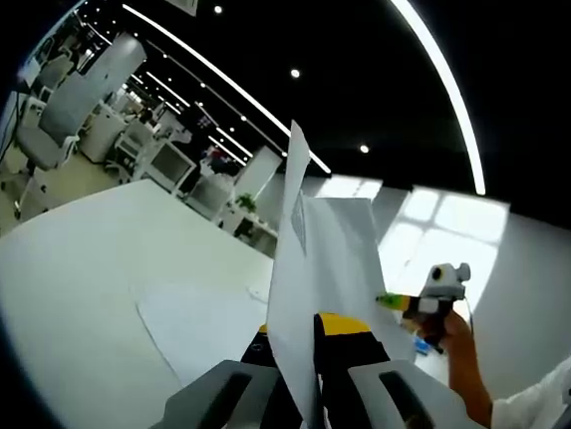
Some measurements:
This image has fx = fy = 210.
<question>Ranking the point at (147, 196) and the point at (470, 300) by distance from the camera, which comes out farther?
Options: the point at (470, 300) | the point at (147, 196)</question>
<answer>the point at (470, 300)</answer>
<question>I'm trying to tell which is farther from the camera, the point at (140, 132) or the point at (423, 51).
Options: the point at (423, 51) | the point at (140, 132)</question>
<answer>the point at (140, 132)</answer>
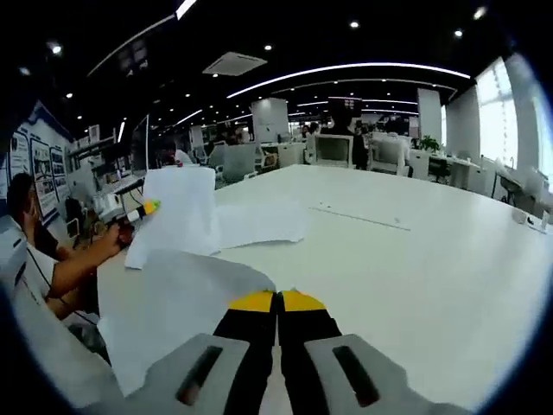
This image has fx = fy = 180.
<question>Ranking the point at (157, 213) and the tabletop at (415, 259) by distance from the camera, which comes out farther?
Options: the point at (157, 213) | the tabletop at (415, 259)</question>
<answer>the point at (157, 213)</answer>
<question>I'm trying to tell which is farther from the camera, the curved white sheet at (177, 302) or the point at (148, 182).
Options: the curved white sheet at (177, 302) | the point at (148, 182)</question>
<answer>the point at (148, 182)</answer>
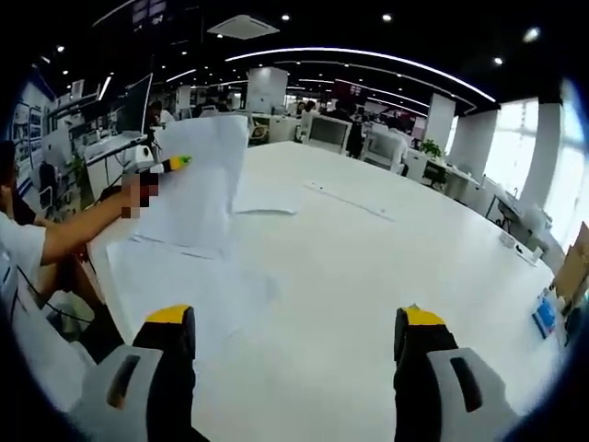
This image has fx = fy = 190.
<question>Ranking the point at (322, 352) and the point at (238, 380) by distance from the camera, which comes out farther?
Options: the point at (322, 352) | the point at (238, 380)</question>
<answer>the point at (322, 352)</answer>
<question>I'm trying to tell which is farther from the camera, the table at (386, 249) or the point at (366, 147).
Options: the point at (366, 147) | the table at (386, 249)</question>
<answer>the point at (366, 147)</answer>
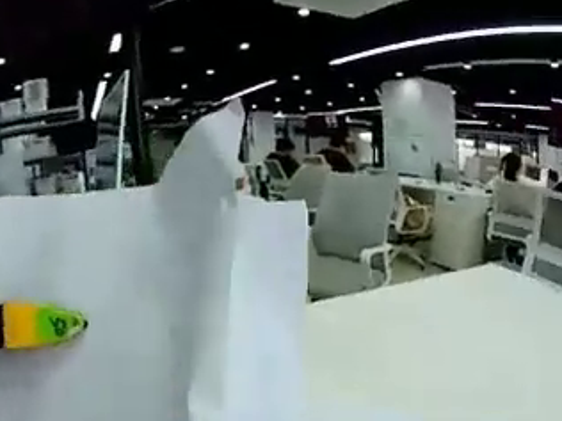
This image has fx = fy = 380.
<question>Ranking the white table at (463, 404) and the point at (319, 134) by distance from the camera, which comes out farther?
Options: the point at (319, 134) | the white table at (463, 404)</question>
<answer>the point at (319, 134)</answer>
<question>I'm trying to tell which is farther from the camera, the point at (11, 158) or the point at (40, 269).
Options: the point at (40, 269) | the point at (11, 158)</question>
<answer>the point at (11, 158)</answer>
